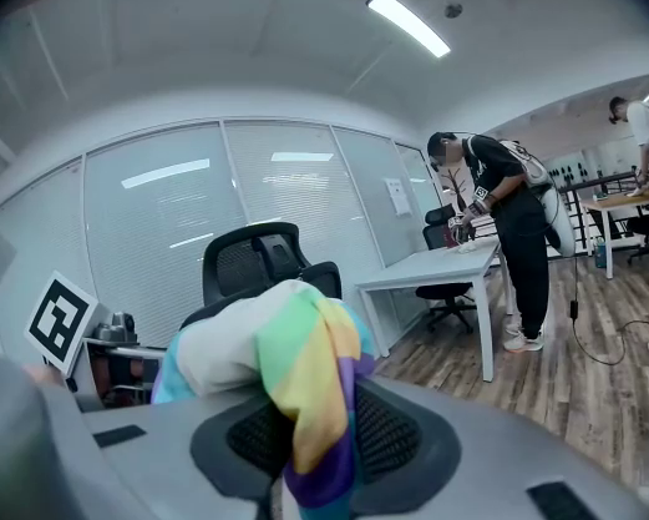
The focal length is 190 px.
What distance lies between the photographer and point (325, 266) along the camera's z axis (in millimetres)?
581

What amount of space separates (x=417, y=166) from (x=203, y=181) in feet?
9.181

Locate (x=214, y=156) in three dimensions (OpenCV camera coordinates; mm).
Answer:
(-769, -744, 1163)

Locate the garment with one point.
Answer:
[303, 378]

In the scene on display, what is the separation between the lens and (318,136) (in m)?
1.667

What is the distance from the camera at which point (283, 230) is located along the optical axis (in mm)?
501

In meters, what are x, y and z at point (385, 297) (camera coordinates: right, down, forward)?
(0.575, 0.347, 1.696)

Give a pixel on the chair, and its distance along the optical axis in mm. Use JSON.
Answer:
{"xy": [258, 253], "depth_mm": 466}

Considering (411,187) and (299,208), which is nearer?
(299,208)

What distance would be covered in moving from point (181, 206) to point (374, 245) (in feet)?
5.106

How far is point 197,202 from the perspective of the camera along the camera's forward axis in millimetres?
1063

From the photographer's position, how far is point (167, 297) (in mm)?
886

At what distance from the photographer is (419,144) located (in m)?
2.728

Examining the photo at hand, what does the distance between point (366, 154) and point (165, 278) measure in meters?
2.165

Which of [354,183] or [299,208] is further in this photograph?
[354,183]

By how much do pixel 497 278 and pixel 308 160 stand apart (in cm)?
269.7

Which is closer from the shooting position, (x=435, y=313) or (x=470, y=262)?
(x=470, y=262)

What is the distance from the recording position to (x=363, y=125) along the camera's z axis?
206.6 centimetres

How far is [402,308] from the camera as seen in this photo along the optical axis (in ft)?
5.931
